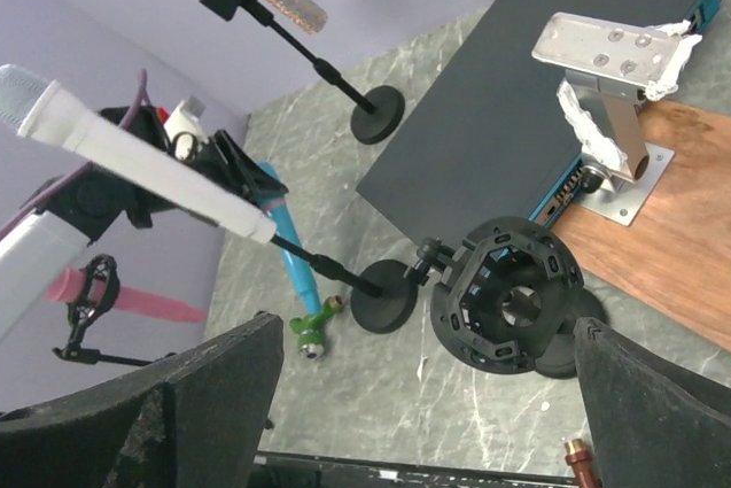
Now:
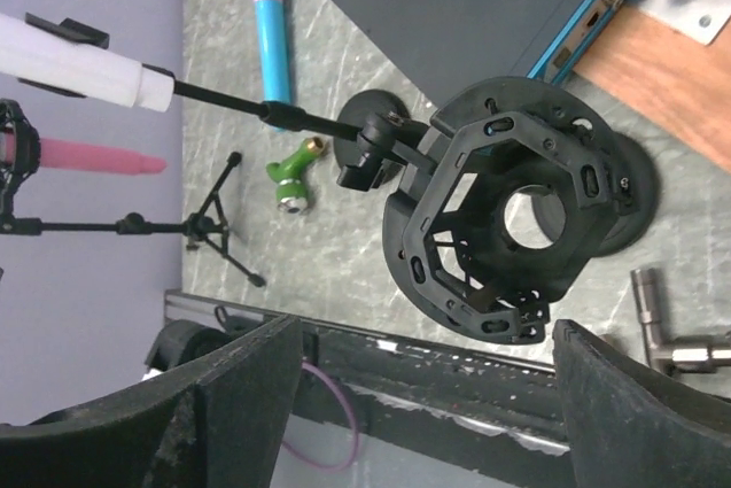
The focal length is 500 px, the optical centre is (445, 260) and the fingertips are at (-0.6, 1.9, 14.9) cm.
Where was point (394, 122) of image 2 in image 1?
[436, 244]
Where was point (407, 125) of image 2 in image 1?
[444, 247]
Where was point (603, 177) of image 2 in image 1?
[560, 262]
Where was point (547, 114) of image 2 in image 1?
[529, 234]
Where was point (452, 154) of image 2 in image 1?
[476, 254]
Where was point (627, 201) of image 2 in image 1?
[578, 280]
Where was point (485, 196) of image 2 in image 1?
[491, 294]
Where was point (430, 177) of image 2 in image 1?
[461, 273]
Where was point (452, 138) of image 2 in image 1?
[475, 248]
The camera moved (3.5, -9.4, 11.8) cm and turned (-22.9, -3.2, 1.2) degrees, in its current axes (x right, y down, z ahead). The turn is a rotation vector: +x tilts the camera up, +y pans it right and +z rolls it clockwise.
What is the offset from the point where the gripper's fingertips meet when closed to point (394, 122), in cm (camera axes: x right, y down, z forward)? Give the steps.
Match in image 1: (436, 244)
Lens distortion: small
Corrected for the turn = (436, 244) rotated by (22.9, 3.2, -1.2) degrees = (462, 29)
Disparity in y = 29 - 122 = -93 px
Pixels from centre = 29 - 260 = -231 px
Depth = (focal length * move down - pixels from centre * move ahead) / disparity = (500 * (-9.4) - (-231) * 11.8) / (-93) = (-4700 - (-2725.8)) / (-93) = -1974.2 / (-93) = 21.2 cm
Right of the camera = (x - centre x) * depth / focal length = (394 - 445) * 21.2 / 500 = -2.2 cm
Down from the camera = (y - centre y) * depth / focal length = (122 - 260) * 21.2 / 500 = -5.9 cm
Offset = (right, down, depth) - fingertips = (-2.2, -5.9, 21.2) - (-0.6, 1.9, 14.9) = (-1.6, -7.8, 6.3) cm
If I closed now, would that point be between the fingertips? no
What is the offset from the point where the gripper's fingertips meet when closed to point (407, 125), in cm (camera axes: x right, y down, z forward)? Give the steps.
Match in image 1: (444, 247)
Lens distortion: small
Corrected for the turn = (444, 247) rotated by (22.9, 3.2, -1.2) degrees = (471, 33)
Disparity in y = 33 - 125 = -92 px
Pixels from centre = 33 - 260 = -227 px
Depth = (focal length * move down - pixels from centre * move ahead) / disparity = (500 * (-9.4) - (-227) * 11.8) / (-92) = (-4700 - (-2678.6)) / (-92) = -2021.4 / (-92) = 22.0 cm
Right of the camera = (x - centre x) * depth / focal length = (407 - 445) * 22.0 / 500 = -1.7 cm
Down from the camera = (y - centre y) * depth / focal length = (125 - 260) * 22.0 / 500 = -5.9 cm
Offset = (right, down, depth) - fingertips = (-1.7, -5.9, 22.0) - (-0.6, 1.9, 14.9) = (-1.1, -7.8, 7.1) cm
If I closed now, would that point be between the fingertips? no
